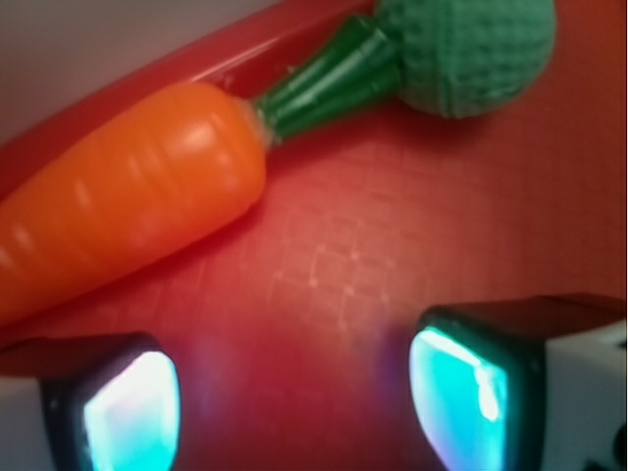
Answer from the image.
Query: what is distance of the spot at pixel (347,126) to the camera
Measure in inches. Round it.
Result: I'd estimate 3 in.
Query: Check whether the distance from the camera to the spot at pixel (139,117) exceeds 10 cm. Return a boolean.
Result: false
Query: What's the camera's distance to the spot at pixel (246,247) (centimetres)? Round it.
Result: That's 6 cm.
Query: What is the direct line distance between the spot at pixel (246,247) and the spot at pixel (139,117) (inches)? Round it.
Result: Estimated: 1 in.
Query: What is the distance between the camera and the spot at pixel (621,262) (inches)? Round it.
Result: Close to 3 in.
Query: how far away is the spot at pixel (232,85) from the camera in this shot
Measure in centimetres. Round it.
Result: It's 6 cm away.
